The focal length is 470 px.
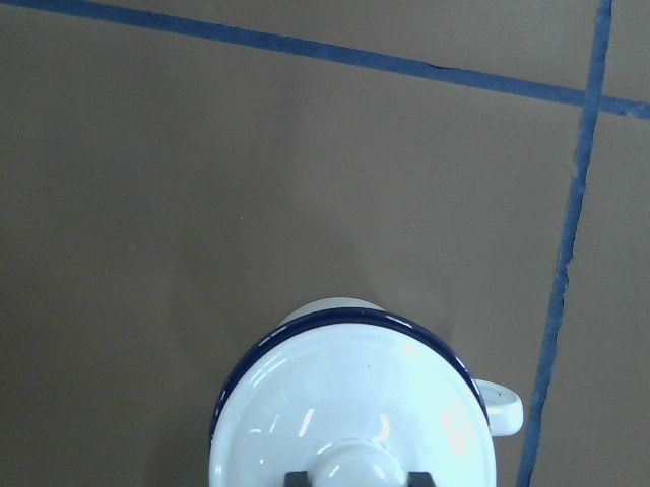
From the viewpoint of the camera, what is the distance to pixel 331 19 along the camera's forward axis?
285mm

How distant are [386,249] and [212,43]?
0.163 m

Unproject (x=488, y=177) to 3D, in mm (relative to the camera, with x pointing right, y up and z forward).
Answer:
(99, 42, 287)

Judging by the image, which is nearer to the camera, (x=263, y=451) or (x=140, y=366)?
(x=263, y=451)

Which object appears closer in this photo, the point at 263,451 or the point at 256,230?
the point at 263,451

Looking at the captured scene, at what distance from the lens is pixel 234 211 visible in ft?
0.934

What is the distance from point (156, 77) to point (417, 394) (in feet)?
0.771

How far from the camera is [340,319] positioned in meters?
0.185

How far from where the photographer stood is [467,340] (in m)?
0.288

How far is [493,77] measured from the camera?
286 mm

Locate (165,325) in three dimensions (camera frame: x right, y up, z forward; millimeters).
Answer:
(-97, -48, 285)

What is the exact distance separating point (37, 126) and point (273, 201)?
5.87 inches

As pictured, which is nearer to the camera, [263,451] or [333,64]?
[263,451]

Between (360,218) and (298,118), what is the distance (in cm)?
7.1

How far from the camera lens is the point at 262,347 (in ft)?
0.614

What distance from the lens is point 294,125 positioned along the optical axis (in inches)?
11.21

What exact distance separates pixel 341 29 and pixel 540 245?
17.8 centimetres

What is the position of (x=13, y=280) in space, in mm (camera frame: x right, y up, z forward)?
(-188, -21, 283)

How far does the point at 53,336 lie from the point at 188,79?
0.175 meters

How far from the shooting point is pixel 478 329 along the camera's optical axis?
0.945 feet

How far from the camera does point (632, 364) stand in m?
0.290
